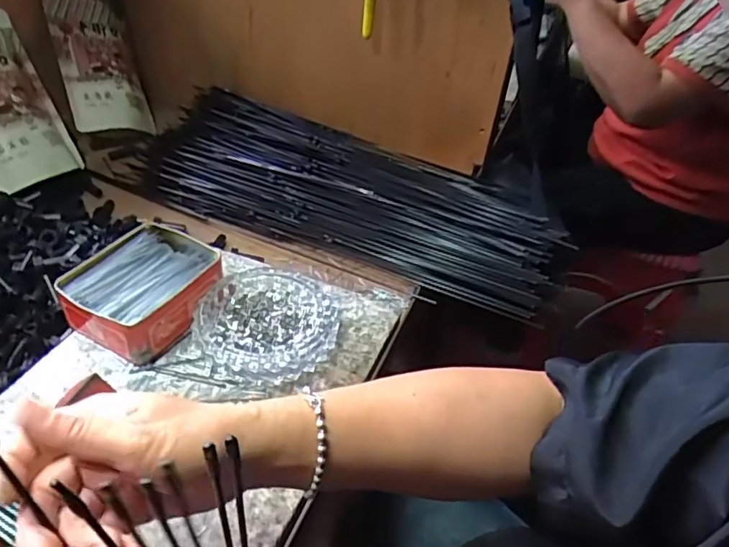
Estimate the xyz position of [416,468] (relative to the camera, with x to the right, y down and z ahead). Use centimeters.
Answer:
(3.0, 11.3, 32.8)

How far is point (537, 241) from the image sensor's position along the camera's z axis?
0.65 meters

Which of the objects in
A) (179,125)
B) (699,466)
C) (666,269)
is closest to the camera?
(699,466)

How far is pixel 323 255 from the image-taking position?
0.64 m

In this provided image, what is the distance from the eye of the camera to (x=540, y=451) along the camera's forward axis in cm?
33.4

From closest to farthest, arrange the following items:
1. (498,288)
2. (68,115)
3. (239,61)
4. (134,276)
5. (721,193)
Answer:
(134,276) < (498,288) < (68,115) < (239,61) < (721,193)

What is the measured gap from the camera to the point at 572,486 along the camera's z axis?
1.021 feet

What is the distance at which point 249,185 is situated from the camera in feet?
2.31

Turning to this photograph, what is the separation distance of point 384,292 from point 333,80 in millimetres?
452

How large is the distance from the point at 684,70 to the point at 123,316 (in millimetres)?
967

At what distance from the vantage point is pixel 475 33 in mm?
803

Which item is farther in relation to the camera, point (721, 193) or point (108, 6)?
point (721, 193)

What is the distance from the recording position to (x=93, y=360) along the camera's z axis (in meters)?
0.48

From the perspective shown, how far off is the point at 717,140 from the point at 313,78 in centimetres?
76.2

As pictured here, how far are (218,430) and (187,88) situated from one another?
29.87 inches

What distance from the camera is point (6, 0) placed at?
69.3 cm

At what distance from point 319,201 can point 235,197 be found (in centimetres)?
10.8

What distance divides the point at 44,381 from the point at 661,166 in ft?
3.70

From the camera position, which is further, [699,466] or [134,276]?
[134,276]

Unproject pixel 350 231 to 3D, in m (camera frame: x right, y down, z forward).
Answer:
(-0.017, -0.049, 0.654)

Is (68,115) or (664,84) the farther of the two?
(664,84)

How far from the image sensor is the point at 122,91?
2.627 feet

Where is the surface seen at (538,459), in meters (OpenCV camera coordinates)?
(0.102, 0.109, 0.335)
